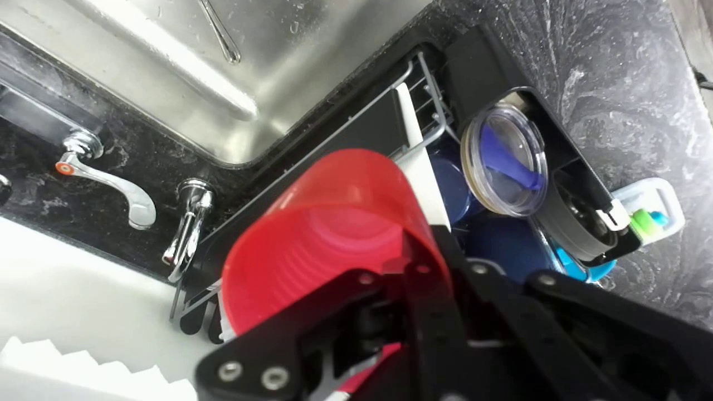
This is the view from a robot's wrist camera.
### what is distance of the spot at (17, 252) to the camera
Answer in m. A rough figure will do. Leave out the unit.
0.44

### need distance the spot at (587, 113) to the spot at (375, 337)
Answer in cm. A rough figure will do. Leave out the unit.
47

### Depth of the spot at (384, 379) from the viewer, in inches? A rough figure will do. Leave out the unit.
3

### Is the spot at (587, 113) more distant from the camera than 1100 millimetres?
No.

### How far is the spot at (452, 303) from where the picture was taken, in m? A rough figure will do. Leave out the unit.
0.10

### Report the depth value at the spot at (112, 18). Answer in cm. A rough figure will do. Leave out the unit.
52

